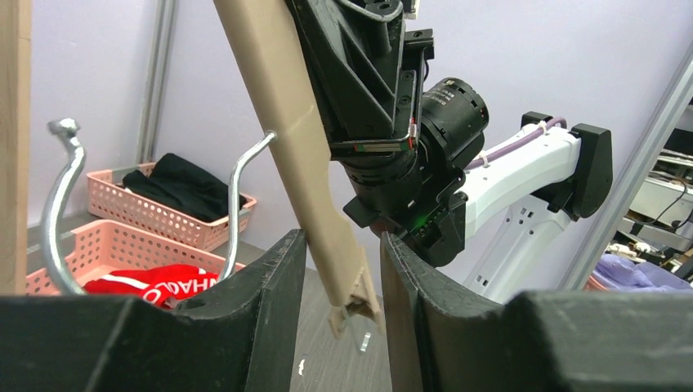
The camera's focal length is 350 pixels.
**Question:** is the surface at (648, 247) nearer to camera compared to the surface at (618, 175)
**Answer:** No

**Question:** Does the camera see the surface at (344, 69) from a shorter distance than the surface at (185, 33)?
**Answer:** Yes

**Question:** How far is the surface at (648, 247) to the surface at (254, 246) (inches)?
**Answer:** 48.2

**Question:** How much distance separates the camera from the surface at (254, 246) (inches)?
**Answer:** 32.4

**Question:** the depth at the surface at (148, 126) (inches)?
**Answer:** 33.8

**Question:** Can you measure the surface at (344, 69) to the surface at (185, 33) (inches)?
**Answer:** 33.0

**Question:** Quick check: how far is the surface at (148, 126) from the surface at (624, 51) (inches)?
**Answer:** 40.1

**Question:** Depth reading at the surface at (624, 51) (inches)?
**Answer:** 25.0

